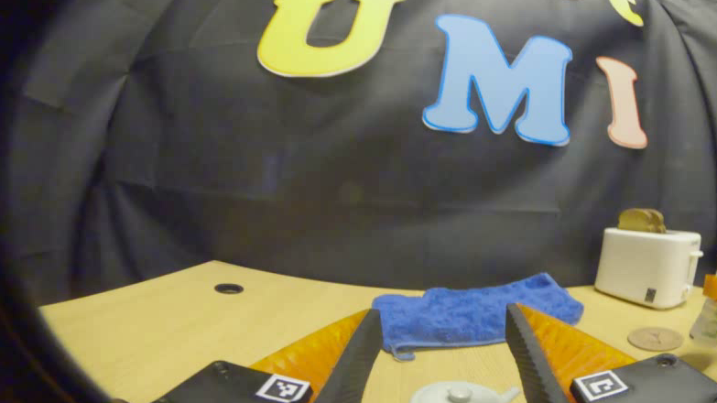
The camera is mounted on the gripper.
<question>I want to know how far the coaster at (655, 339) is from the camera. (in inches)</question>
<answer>8.4 in</answer>
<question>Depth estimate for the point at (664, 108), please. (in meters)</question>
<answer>0.469 m</answer>
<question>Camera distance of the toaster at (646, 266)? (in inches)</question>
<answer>13.4 in</answer>
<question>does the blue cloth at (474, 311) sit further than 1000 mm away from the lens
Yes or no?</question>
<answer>no</answer>
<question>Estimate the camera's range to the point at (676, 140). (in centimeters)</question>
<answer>45.4 cm</answer>
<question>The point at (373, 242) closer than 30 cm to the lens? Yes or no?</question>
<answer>no</answer>
